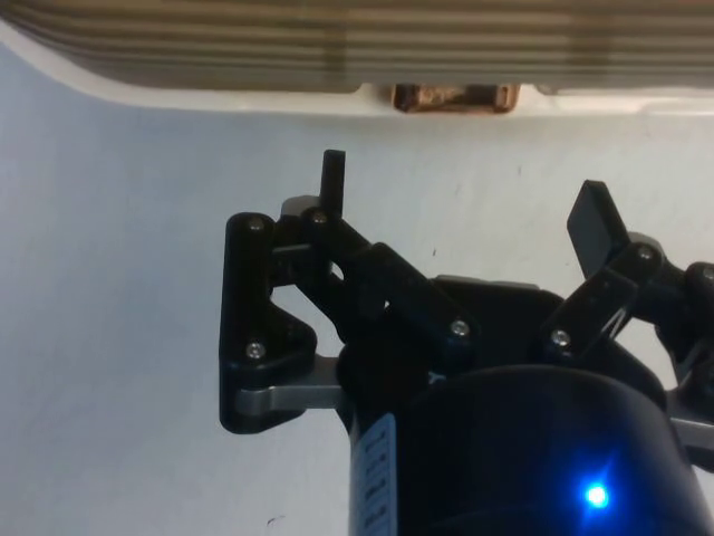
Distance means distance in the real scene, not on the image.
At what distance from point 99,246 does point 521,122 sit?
0.269m

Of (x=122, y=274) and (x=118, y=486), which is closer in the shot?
(x=122, y=274)

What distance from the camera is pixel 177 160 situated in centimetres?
40.6

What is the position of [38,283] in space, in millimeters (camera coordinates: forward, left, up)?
(440, 206, -2)

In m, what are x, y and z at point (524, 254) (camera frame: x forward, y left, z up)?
(0.432, -0.105, 0.016)

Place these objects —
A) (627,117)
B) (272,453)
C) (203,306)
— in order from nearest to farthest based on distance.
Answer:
(627,117) < (203,306) < (272,453)

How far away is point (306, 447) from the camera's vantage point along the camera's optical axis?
49.5 cm

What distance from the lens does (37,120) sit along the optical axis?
1.304ft

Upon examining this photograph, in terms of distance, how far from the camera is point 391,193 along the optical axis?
0.415 metres

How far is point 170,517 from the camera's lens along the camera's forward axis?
0.521 meters

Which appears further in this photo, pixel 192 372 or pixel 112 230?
pixel 192 372

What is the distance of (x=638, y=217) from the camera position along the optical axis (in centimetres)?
42.2

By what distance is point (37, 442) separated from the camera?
1.612 ft

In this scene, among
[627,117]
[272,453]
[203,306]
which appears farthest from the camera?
[272,453]

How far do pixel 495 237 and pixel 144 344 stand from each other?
0.243 metres

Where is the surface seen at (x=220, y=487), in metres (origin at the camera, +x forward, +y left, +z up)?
(0.510, 0.104, -0.155)

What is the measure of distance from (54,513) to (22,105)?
306 mm

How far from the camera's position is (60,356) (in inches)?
18.19

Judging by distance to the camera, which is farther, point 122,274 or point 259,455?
point 259,455

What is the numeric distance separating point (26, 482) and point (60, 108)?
0.283 metres

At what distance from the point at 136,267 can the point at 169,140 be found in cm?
8.7

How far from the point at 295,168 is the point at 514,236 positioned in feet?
0.470

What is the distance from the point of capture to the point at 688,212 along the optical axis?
421 mm
